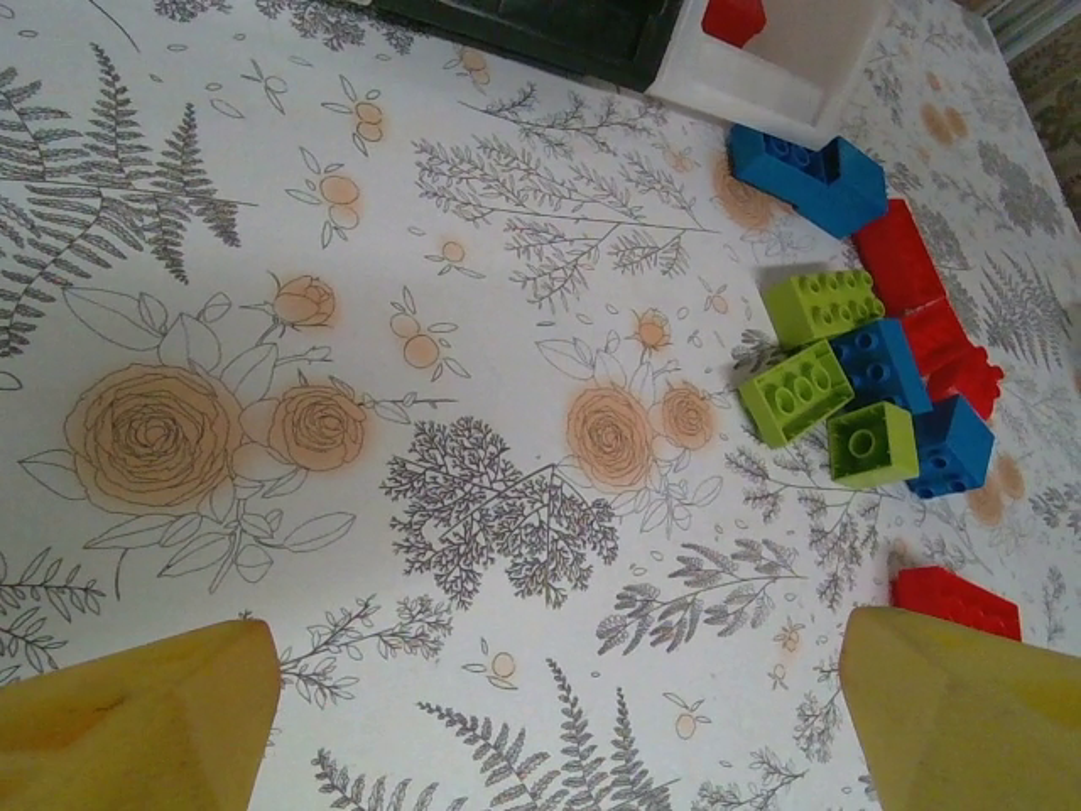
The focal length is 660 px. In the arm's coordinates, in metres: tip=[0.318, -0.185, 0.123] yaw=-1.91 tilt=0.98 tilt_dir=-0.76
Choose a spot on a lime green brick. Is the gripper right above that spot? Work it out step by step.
Lime green brick: pixel (789, 397)
Where the gripper would land: (355, 670)
Error right in the image: about 0.175 m
Error up in the image: about 0.112 m
Image right, in the arm's axes = (cos(yaw), sin(yaw)) = (cos(-1.91), sin(-1.91)) = (-0.333, -0.943)
Image up, in the arm's axes = (-sin(yaw), cos(yaw)) = (0.943, -0.333)
Move = error right * image right + error up * image up = 0.175 * (-0.333, -0.943) + 0.112 * (0.943, -0.333) = (0.047, -0.202) m
Goal = tip + move = (0.318, -0.185) + (0.047, -0.202) = (0.365, -0.387) m
Length of the move = sqrt(0.047^2 + (-0.202)^2) = 0.207 m
Lined up (within 0.02 m)? 0.207 >= 0.02, so no
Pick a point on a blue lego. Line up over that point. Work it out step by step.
Blue lego: pixel (955, 440)
Where the gripper would land: (355, 670)
Error right in the image: about 0.268 m
Error up in the image: about 0.103 m
Image right, in the arm's axes = (cos(yaw), sin(yaw)) = (cos(-1.91), sin(-1.91)) = (-0.333, -0.943)
Image up, in the arm's axes = (-sin(yaw), cos(yaw)) = (0.943, -0.333)
Move = error right * image right + error up * image up = 0.268 * (-0.333, -0.943) + 0.103 * (0.943, -0.333) = (0.008, -0.287) m
Goal = tip + move = (0.318, -0.185) + (0.008, -0.287) = (0.326, -0.472) m
Length of the move = sqrt(0.008^2 + (-0.287)^2) = 0.287 m
Lined up to begin with (within 0.02 m)? 0.287 >= 0.02, so no
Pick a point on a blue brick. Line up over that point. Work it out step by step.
Blue brick: pixel (875, 359)
Where the gripper would land: (355, 670)
Error right in the image: about 0.225 m
Error up in the image: about 0.138 m
Image right, in the arm's axes = (cos(yaw), sin(yaw)) = (cos(-1.91), sin(-1.91)) = (-0.333, -0.943)
Image up, in the arm's axes = (-sin(yaw), cos(yaw)) = (0.943, -0.333)
Move = error right * image right + error up * image up = 0.225 * (-0.333, -0.943) + 0.138 * (0.943, -0.333) = (0.055, -0.258) m
Goal = tip + move = (0.318, -0.185) + (0.055, -0.258) = (0.373, -0.443) m
Length of the move = sqrt(0.055^2 + (-0.258)^2) = 0.264 m
Lined up to begin with (within 0.02 m)? 0.264 >= 0.02, so no
